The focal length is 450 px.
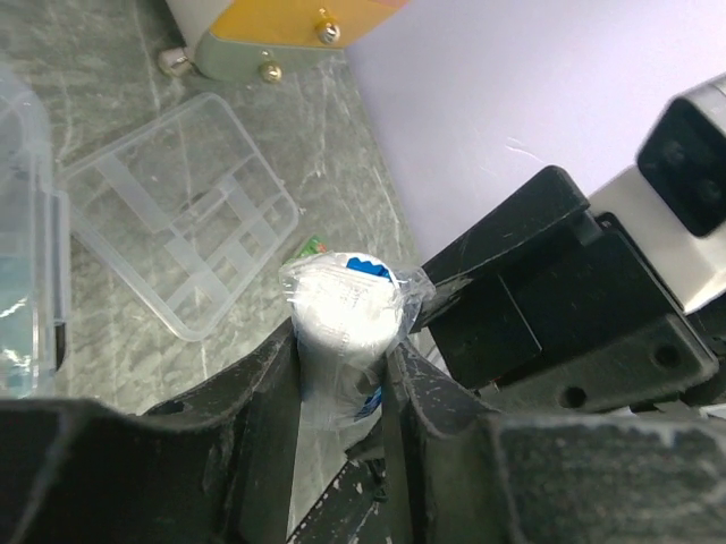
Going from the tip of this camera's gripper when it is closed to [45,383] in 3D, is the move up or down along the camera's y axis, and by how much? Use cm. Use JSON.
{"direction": "down", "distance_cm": 2.6}

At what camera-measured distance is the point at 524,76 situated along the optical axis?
2.166ft

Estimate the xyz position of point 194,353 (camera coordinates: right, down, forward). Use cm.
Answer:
(-14.2, 6.6, 37.4)

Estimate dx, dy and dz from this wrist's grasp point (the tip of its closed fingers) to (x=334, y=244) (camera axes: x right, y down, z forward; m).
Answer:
(-0.037, -0.058, 0.425)

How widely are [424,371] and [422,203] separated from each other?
72.3 cm

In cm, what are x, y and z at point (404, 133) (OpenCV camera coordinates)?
(7.4, -24.7, 77.3)

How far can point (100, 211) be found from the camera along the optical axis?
0.34m

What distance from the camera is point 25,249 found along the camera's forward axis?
0.19 meters

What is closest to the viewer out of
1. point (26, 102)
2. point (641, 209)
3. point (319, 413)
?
point (319, 413)

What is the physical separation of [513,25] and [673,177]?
1.942 feet

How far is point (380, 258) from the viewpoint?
66.3 cm

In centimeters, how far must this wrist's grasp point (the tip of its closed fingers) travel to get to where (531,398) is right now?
7.2

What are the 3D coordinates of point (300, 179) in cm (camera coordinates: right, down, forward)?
(-7.6, -11.8, 54.9)

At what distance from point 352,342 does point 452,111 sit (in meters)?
0.70

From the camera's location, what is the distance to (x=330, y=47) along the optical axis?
1.589 feet

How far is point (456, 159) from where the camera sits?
745 mm

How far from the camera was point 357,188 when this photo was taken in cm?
65.5

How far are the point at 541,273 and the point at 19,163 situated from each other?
0.766ft

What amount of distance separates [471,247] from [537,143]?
0.58 metres

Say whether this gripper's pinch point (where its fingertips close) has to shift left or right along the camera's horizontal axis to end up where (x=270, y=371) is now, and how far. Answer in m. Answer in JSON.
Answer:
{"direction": "left", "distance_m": 0.021}

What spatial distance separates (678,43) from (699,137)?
1.875 feet

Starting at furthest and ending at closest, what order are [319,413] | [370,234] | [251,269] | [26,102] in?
[370,234] → [251,269] → [26,102] → [319,413]

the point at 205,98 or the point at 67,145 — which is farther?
the point at 205,98

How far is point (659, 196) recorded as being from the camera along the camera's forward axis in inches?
6.82

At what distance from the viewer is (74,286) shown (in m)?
0.31

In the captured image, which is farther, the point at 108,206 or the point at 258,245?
the point at 258,245
